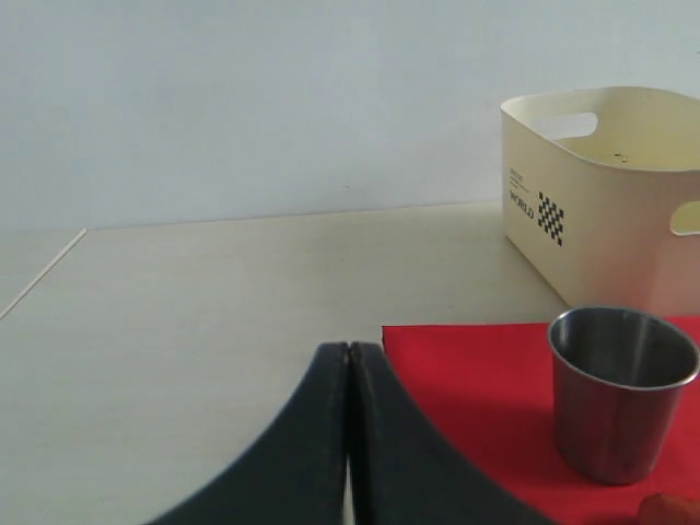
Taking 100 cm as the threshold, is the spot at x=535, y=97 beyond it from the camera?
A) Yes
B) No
B
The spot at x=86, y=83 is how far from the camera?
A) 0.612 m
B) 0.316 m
A
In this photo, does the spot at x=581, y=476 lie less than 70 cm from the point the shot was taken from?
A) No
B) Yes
B
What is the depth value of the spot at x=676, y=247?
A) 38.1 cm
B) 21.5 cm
A
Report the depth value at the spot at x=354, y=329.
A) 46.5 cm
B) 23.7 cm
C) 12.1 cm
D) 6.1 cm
A
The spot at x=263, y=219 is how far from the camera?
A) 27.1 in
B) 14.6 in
A
